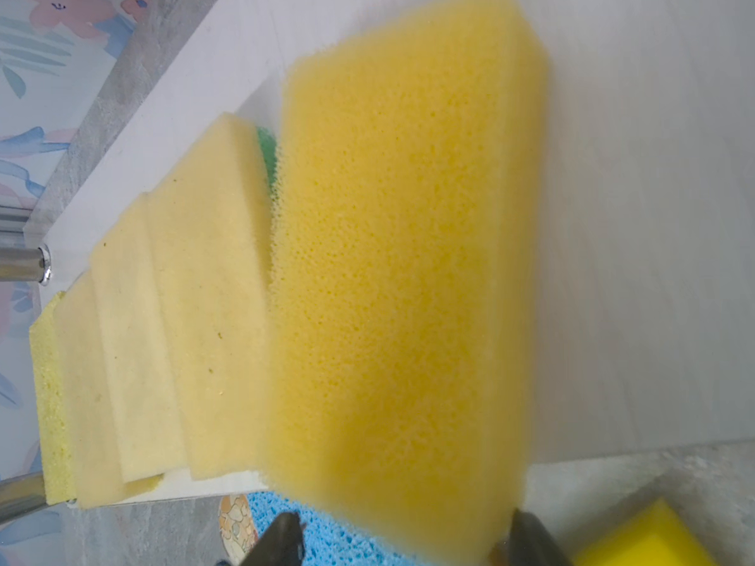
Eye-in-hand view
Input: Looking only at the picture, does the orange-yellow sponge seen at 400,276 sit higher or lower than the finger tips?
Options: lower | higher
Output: higher
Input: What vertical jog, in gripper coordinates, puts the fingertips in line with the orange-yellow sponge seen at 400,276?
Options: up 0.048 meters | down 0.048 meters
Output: up 0.048 meters
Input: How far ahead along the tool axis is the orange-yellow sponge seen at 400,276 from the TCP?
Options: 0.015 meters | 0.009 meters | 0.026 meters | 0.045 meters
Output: 0.026 meters
